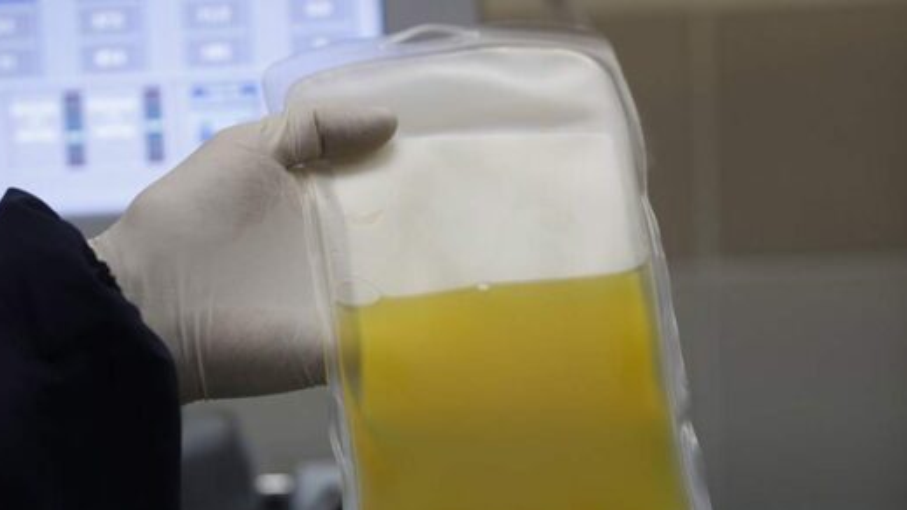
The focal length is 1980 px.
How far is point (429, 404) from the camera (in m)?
0.541
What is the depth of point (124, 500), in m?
0.574
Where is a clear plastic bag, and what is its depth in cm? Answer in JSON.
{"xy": [502, 362], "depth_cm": 53.9}
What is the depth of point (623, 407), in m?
0.542
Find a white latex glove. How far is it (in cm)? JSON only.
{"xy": [235, 254], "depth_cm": 64.7}
